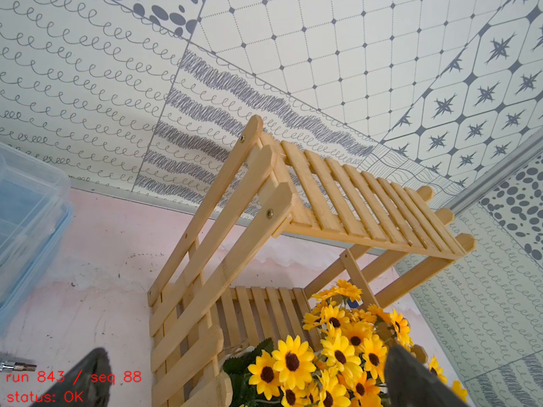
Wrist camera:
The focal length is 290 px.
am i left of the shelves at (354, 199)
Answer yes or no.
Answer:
Yes
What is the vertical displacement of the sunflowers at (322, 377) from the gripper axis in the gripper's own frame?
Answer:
Down 14.0 centimeters
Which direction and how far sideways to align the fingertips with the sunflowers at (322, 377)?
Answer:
Right 6.1 centimeters
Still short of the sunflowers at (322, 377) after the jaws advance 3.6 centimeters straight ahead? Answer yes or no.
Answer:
Yes
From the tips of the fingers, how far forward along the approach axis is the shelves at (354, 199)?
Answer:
18.2 centimeters
